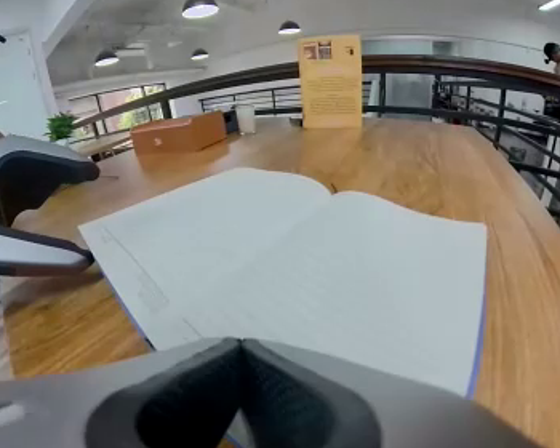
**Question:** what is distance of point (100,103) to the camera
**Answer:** 4647 mm.

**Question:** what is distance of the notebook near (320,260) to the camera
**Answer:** 172 mm.

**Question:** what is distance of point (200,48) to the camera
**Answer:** 5521 mm.

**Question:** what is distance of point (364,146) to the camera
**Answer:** 452 mm.

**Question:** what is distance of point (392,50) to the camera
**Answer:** 4914 mm.

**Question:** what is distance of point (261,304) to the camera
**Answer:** 140 mm.

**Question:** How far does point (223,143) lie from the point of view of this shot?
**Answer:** 587 mm.

